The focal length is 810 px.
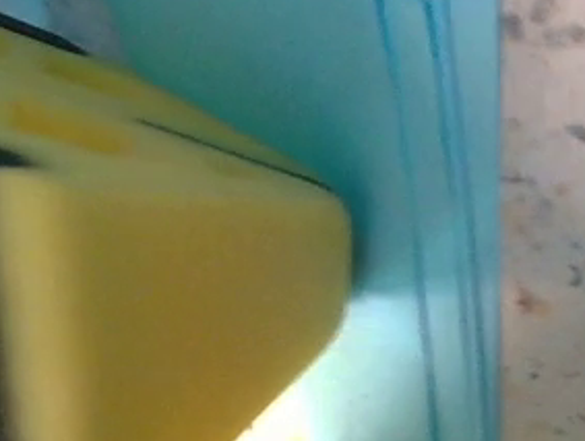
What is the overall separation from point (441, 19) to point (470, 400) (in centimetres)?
3.7

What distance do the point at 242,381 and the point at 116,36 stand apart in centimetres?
5.0

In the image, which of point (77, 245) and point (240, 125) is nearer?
point (77, 245)

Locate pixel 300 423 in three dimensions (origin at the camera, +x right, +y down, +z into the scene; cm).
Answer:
(0.1, 2.5, 9.7)

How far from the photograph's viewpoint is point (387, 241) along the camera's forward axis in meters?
0.081

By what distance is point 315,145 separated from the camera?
3.30 inches

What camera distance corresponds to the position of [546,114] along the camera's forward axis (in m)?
0.068

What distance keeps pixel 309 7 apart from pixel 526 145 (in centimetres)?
2.5

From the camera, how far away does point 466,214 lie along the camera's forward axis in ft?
0.247

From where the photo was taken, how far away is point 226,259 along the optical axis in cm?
6.2

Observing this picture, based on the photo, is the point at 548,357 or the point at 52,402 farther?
the point at 548,357

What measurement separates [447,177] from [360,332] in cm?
2.1

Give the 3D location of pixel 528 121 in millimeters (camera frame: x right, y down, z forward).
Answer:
(20, -9, 69)

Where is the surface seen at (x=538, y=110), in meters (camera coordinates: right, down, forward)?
(0.021, -0.009, 0.069)

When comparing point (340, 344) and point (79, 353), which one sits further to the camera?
point (340, 344)

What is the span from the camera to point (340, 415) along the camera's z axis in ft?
0.303

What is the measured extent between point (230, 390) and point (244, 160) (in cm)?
2.2

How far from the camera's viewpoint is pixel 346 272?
0.079 m

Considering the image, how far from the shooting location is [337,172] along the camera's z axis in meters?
0.083

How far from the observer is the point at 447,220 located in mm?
77

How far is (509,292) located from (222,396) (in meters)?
0.029
